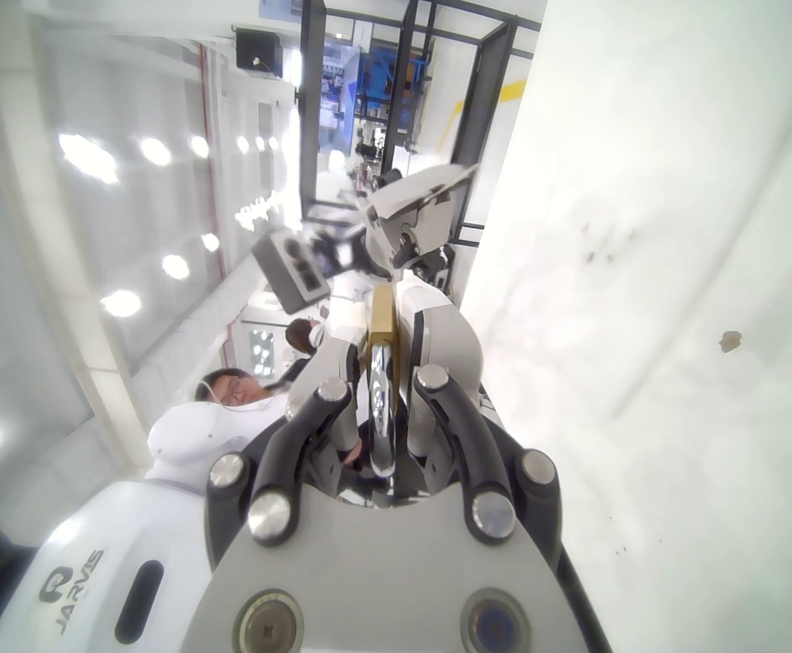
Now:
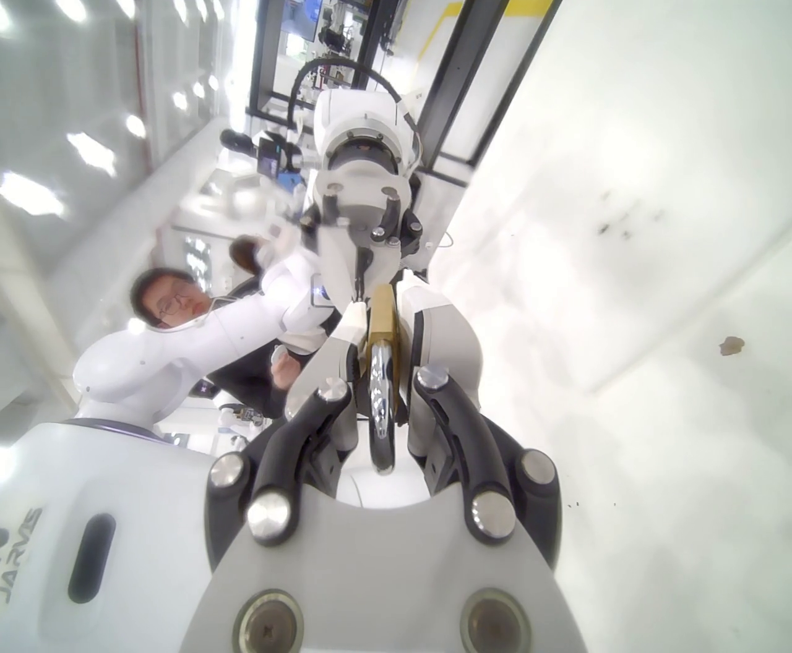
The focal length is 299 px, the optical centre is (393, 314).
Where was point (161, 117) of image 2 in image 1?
[232, 232]
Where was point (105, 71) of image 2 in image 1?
[187, 202]
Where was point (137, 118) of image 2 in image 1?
[213, 235]
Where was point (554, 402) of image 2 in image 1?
[581, 436]
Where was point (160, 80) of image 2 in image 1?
[230, 203]
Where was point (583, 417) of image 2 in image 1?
[610, 447]
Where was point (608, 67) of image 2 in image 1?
[566, 124]
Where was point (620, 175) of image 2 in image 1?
[593, 207]
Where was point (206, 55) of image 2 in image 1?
[266, 180]
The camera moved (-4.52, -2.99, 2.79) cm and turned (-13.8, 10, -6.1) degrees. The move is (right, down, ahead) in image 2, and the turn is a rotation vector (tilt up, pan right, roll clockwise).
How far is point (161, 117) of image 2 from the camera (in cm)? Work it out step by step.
In image 1: (232, 232)
Lens distortion: too large to triangulate
Depth ≈ 383.5 cm
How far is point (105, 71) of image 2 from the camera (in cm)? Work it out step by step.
In image 1: (187, 202)
Lens distortion: too large to triangulate
Depth ≈ 285.4 cm
